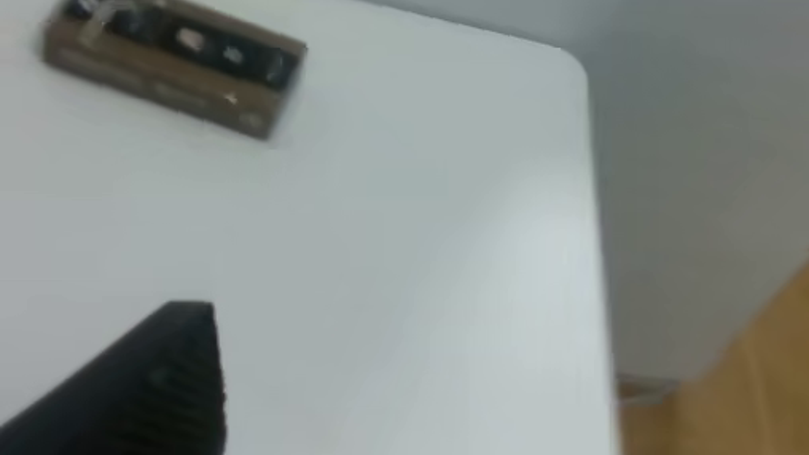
the dark brown box long side (mm): 156
the dark brown box camera range (mm): 632
